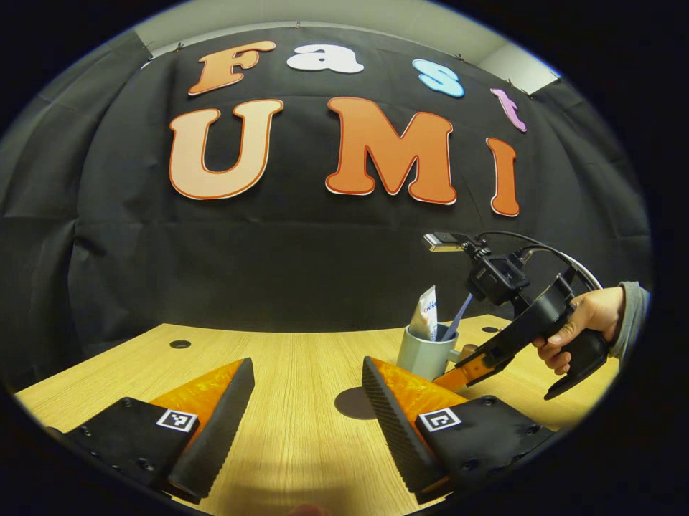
Depth-wise, the surface at (369, 292) or the surface at (192, 226): which comes first? Answer: The surface at (192, 226) is nearer.
Which is farther away in this picture, the surface at (359, 293) or the surface at (211, 266)? Answer: The surface at (359, 293) is farther.
depth from camera for the surface at (198, 145) Answer: Its depth is about 43.7 centimeters.
Tell me the distance from the viewpoint to the surface at (156, 308). Answer: The depth is 47.6 centimeters.
What is the distance between the camera and the surface at (179, 110)? Answer: The camera is 40.5 centimeters from the surface at (179, 110).
